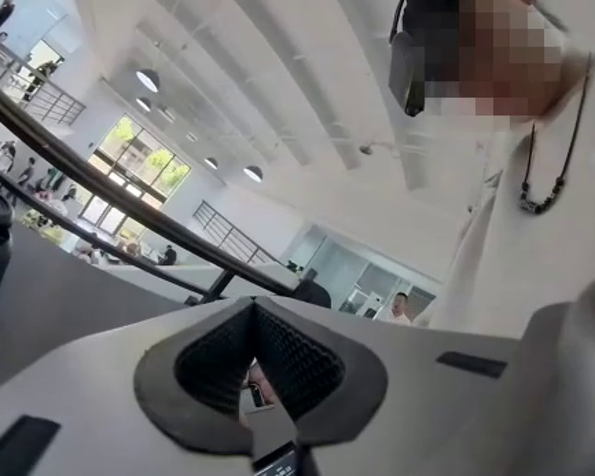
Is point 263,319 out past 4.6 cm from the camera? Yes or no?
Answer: yes
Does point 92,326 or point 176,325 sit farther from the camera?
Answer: point 92,326
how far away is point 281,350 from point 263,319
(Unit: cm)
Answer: 1.7
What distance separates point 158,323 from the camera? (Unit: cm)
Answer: 7.2
